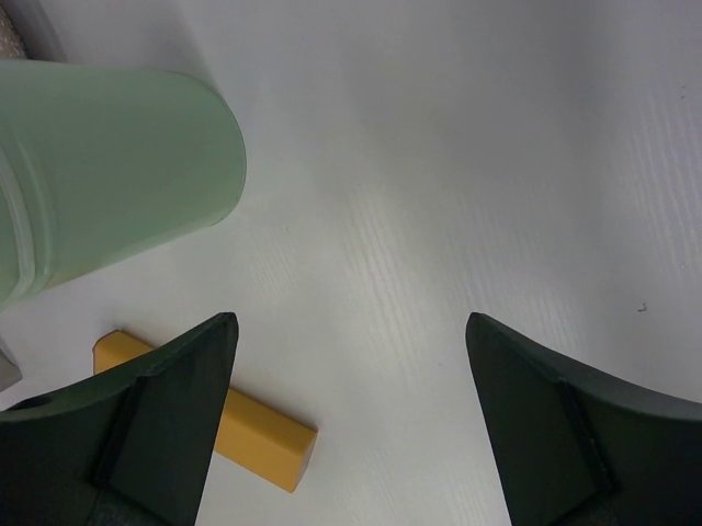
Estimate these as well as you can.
[request] How far back from the lens is point (31, 311)?
[reply] Around 16.4 in.
[request] Point (502, 386) or point (409, 168): which one is nearer the camera?
[reply] Point (502, 386).
[request] how much deeper in the frame is point (340, 164) than point (644, 492)
[reply] Around 7.6 in.
[request] Report the depth value at point (149, 300).
[reply] Around 13.9 in.
[request] how far away is point (425, 361) from the camera in this shot
[reply] Around 11.1 in.
